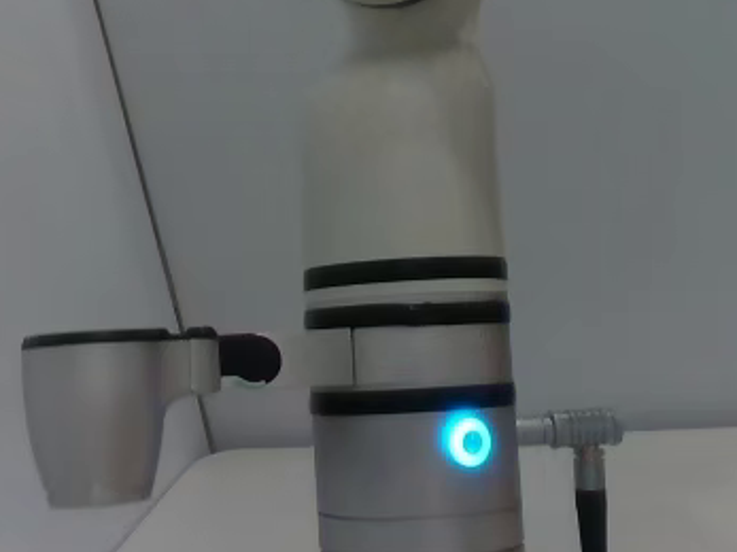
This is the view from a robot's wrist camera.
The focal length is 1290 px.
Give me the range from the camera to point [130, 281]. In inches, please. 31.7 inches.
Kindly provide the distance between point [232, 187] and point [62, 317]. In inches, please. 5.8 inches.
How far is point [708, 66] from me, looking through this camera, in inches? 28.5 inches.
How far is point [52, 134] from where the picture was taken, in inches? 28.8 inches.
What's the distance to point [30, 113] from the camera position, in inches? 28.1 inches.
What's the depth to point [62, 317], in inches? 28.8 inches.
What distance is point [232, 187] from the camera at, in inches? 32.1 inches.
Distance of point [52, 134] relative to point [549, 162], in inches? 11.4 inches.
